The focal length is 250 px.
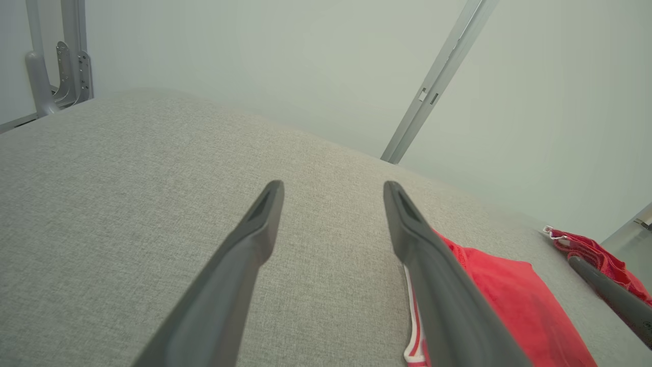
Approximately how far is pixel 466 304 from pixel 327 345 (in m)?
0.162

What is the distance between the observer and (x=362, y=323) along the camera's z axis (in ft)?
0.683

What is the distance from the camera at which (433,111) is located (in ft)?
2.235

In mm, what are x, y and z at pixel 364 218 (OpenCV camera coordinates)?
(48, 54, 312)

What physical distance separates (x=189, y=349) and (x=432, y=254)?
6.7 cm

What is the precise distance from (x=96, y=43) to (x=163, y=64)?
178mm

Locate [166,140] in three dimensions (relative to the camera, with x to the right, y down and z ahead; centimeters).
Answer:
(-19.1, -4.3, 29.6)

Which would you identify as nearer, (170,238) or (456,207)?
(170,238)

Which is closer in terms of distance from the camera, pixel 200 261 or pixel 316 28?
pixel 200 261

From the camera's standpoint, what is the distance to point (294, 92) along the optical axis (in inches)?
26.34

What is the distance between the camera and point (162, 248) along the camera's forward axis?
0.640 feet

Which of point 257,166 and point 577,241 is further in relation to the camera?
point 577,241

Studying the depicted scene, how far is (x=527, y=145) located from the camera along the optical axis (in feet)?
2.357

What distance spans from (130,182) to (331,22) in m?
0.539

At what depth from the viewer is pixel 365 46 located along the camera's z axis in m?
0.600

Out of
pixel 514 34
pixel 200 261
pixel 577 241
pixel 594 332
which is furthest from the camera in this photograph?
pixel 514 34

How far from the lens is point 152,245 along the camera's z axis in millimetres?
194

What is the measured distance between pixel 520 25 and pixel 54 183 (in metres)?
0.852

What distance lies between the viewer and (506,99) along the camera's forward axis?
0.651 meters

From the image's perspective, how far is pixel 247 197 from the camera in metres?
0.268

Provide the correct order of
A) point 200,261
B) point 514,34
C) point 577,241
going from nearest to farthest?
1. point 200,261
2. point 577,241
3. point 514,34

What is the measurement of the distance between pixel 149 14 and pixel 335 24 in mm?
447

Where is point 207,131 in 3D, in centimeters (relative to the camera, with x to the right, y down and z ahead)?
(-16.3, -6.2, 34.3)
